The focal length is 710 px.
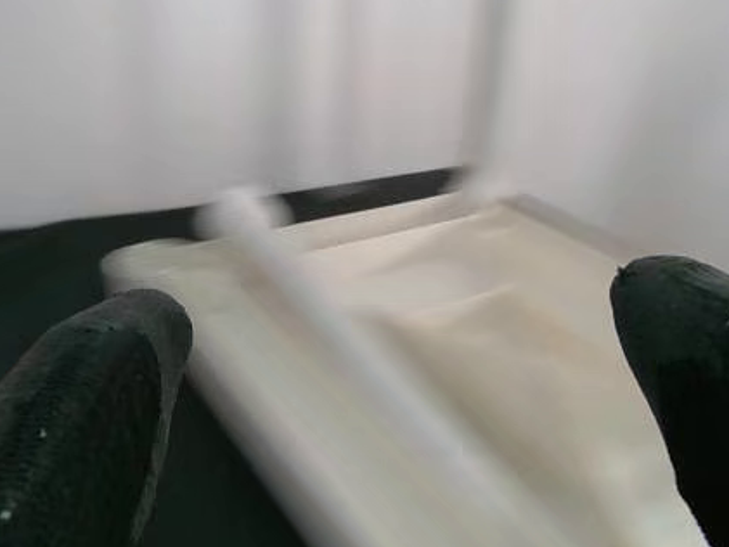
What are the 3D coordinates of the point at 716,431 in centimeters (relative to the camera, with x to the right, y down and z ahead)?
(3.7, 1.7, 7.6)

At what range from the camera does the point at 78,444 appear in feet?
0.222

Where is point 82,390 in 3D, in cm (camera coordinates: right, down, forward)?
(-2.8, 1.2, 7.1)

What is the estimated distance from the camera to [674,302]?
3.30 inches

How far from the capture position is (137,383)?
80 mm

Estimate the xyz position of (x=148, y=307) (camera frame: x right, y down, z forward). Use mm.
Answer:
(-28, 4, 91)

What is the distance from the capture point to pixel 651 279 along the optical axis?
0.090 m

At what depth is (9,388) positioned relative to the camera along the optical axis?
0.070 m

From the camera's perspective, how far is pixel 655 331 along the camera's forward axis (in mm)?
88

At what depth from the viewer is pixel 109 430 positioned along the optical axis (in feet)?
0.239

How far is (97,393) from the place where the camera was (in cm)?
7.2

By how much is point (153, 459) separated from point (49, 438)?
21mm

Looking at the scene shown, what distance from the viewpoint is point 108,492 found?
72mm
